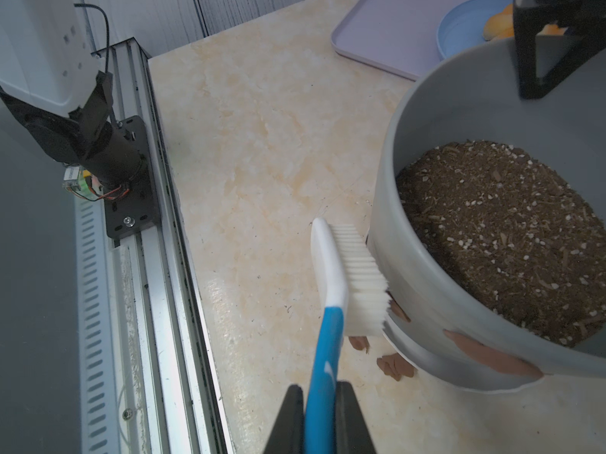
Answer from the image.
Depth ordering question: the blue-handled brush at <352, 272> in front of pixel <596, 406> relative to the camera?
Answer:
Yes.
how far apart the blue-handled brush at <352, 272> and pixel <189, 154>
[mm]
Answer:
372 mm.
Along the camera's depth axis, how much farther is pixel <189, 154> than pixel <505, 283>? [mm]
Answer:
234 mm.
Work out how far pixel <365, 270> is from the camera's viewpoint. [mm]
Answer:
119 mm.
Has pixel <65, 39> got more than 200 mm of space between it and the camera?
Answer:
Yes.
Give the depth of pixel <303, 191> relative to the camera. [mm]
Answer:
350 mm.
